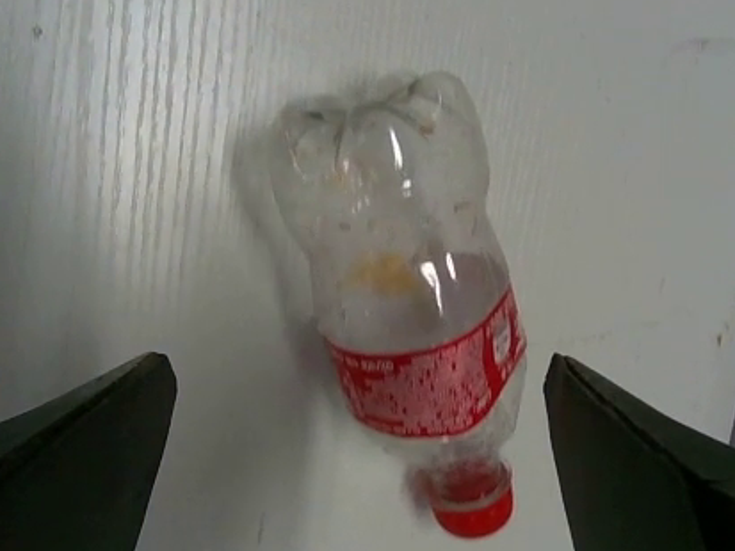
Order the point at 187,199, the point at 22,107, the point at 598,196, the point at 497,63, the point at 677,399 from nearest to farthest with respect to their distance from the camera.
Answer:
the point at 22,107 → the point at 187,199 → the point at 497,63 → the point at 598,196 → the point at 677,399

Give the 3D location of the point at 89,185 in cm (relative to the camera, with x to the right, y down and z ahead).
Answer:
(-8.0, -2.6, 20.2)

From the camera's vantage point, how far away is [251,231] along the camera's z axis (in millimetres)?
223

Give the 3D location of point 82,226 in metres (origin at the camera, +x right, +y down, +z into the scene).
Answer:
(-0.082, -0.014, 0.203)

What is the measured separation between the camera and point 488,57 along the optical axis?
24.8 centimetres

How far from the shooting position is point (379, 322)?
194 millimetres

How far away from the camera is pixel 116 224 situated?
207mm

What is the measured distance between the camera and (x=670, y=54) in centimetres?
28.0

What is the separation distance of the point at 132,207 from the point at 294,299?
0.058m

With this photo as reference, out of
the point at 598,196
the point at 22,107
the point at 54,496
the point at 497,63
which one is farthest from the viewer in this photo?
the point at 598,196

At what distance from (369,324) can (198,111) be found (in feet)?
0.271

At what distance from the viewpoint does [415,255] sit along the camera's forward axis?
0.191m

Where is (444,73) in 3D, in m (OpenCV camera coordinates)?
(0.021, -0.054, 0.188)

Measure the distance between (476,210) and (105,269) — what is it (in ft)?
0.359

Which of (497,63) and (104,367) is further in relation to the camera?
(497,63)

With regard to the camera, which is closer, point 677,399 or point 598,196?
point 598,196

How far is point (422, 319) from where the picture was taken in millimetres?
191

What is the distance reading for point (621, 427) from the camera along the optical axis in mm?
103

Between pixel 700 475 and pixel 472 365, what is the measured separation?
11.4 cm

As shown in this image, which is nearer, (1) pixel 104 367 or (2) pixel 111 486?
(2) pixel 111 486

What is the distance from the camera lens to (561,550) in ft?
0.973

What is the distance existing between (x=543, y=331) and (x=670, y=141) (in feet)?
0.318

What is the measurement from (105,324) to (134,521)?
0.302 feet
